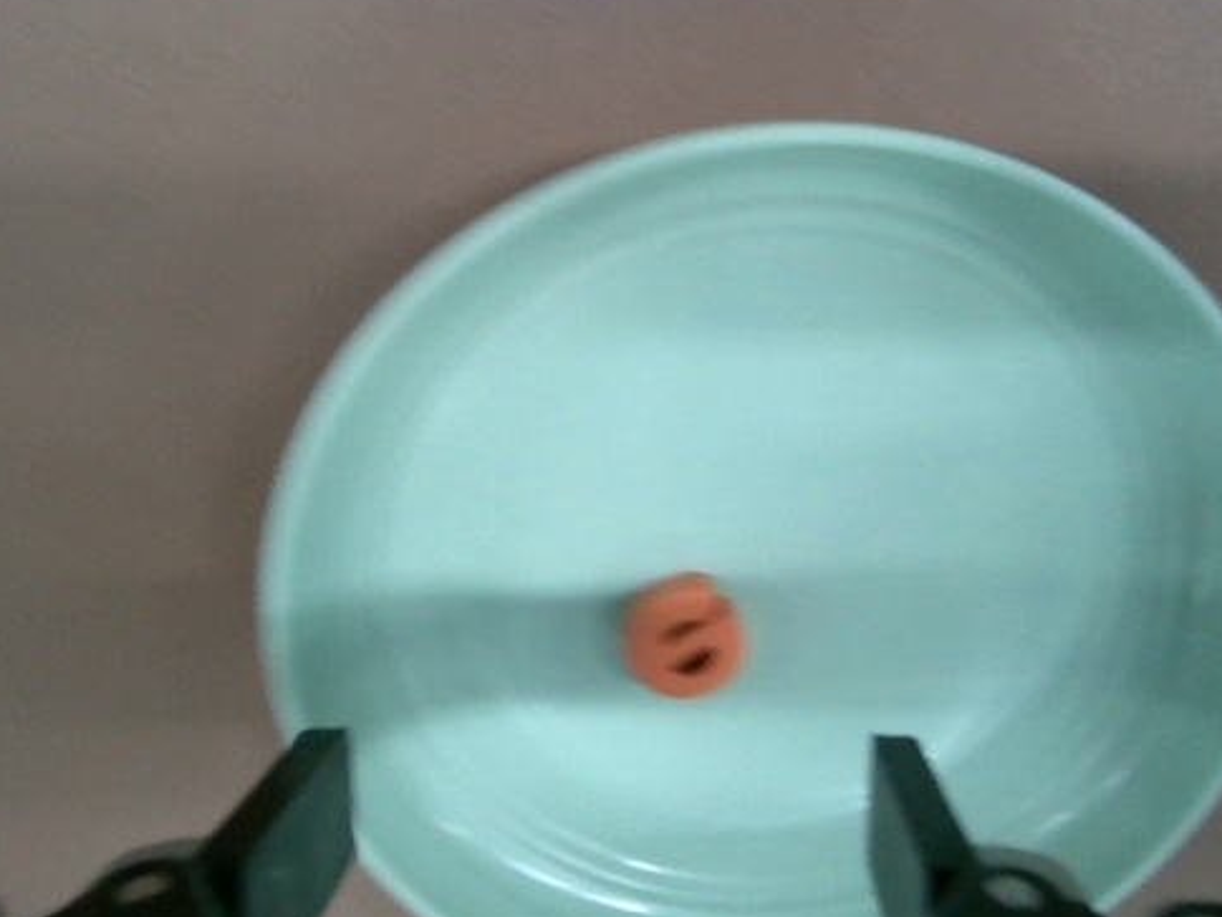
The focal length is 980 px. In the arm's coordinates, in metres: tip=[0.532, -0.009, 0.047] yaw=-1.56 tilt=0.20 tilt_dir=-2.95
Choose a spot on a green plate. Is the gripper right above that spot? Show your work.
Green plate: at (874, 380)
Where the gripper would land: (621, 628)
Offset right in the picture ≈ 0.052 m
Offset up in the picture ≈ 0.053 m
Picture right, in the arm's axes = (cos(yaw), sin(yaw)) = (cos(-1.56), sin(-1.56)) = (0.011, -1.000)
Picture up, in the arm's axes = (-sin(yaw), cos(yaw)) = (1.000, 0.011)
Move = offset right · picture right + offset up · picture up = 0.052 · (0.011, -1.000) + 0.053 · (1.000, 0.011) = (0.054, -0.051) m
Goal = tip + move = (0.532, -0.009) + (0.054, -0.051) = (0.586, -0.060) m
Distance to move = √(0.054² + (-0.051)²) = 0.074 m
Lined up (within 0.02 m)? 0.074 ≥ 0.02, so no
